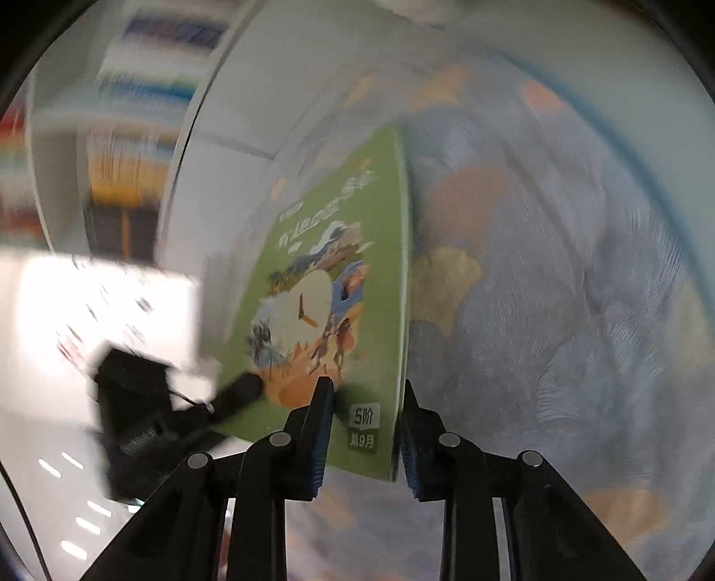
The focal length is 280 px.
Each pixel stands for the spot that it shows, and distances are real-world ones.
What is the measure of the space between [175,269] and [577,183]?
0.878 metres

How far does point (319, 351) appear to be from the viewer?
5.71 inches

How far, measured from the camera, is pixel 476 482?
0.059m

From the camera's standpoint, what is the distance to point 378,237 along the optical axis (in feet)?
0.458

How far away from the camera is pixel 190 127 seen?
1.042 ft

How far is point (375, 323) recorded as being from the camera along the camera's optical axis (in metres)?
0.124

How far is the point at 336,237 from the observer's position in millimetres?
169

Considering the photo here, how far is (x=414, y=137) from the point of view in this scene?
147 millimetres

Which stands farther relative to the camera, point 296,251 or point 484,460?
point 296,251

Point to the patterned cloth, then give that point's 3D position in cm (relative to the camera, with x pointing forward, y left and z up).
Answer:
(559, 291), at (8.3, -7.4, 0.9)

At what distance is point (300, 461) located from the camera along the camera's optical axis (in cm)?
7.5

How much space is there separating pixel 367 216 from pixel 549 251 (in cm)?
10.0

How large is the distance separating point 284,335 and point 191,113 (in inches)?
16.75

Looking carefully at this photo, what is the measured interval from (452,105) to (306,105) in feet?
0.988

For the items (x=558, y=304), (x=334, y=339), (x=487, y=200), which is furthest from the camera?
(x=334, y=339)

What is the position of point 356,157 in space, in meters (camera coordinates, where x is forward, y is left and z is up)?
(0.183, 0.003, 0.118)

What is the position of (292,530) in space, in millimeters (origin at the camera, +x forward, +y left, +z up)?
(214, 70, -223)

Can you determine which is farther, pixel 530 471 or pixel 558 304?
pixel 558 304
